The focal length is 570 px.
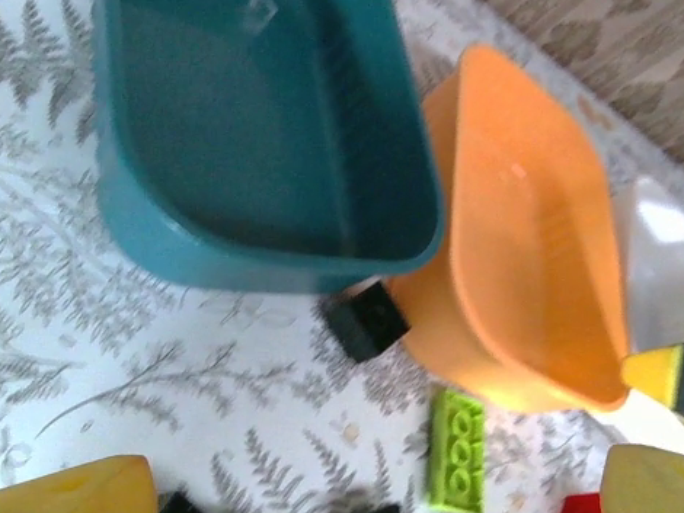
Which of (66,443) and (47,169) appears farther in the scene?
(47,169)

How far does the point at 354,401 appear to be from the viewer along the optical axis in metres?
0.29

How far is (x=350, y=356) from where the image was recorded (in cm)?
29.9

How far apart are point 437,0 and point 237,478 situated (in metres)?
0.46

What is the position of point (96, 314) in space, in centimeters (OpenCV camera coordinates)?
(-9.9, 2.4, 23.3)

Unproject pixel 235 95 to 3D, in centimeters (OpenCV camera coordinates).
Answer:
(-5.9, -9.0, 32.1)

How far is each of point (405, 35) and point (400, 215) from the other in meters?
0.23

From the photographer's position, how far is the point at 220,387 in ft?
0.83

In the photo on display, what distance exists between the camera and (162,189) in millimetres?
269

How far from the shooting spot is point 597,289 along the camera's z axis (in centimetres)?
38.8

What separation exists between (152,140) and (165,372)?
0.11 metres

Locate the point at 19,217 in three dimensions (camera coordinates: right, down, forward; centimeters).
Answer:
(-12.8, -1.6, 23.0)

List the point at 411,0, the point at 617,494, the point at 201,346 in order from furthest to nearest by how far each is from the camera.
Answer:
1. the point at 411,0
2. the point at 201,346
3. the point at 617,494

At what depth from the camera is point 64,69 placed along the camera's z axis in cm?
26.8

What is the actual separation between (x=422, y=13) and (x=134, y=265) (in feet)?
1.20

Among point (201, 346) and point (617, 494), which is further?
point (201, 346)

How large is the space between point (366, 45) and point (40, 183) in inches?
7.90

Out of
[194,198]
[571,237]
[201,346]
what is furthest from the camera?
[571,237]

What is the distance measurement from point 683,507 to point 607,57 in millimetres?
697

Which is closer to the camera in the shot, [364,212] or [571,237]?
[364,212]

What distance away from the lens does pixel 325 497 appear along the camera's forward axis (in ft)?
0.85

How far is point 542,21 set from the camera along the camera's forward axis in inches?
24.27

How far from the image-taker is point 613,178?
61.9 centimetres
